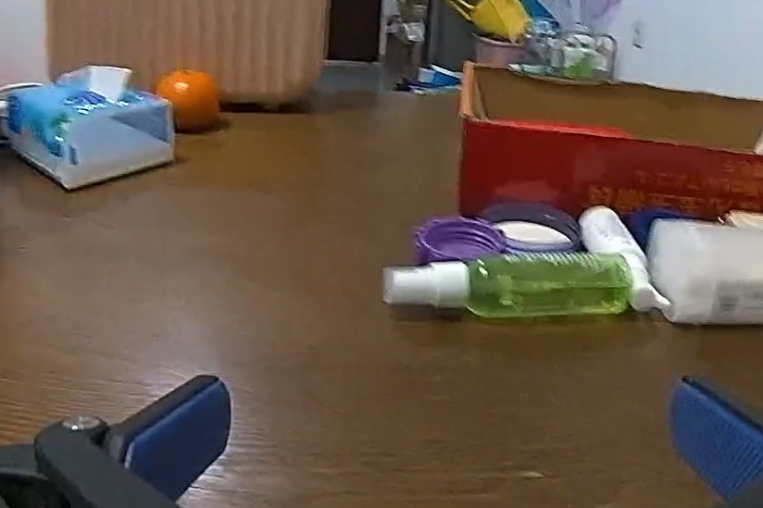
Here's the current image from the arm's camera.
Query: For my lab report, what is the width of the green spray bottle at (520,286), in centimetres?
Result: Around 3.2 cm
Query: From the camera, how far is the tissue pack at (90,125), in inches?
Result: Around 17.9 in
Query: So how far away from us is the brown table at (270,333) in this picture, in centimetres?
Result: Around 32.1 cm
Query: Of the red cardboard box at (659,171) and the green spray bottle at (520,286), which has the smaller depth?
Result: The green spray bottle
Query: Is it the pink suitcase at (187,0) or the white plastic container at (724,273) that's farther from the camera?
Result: The pink suitcase
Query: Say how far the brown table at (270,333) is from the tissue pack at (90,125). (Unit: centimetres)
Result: Around 25.5 cm
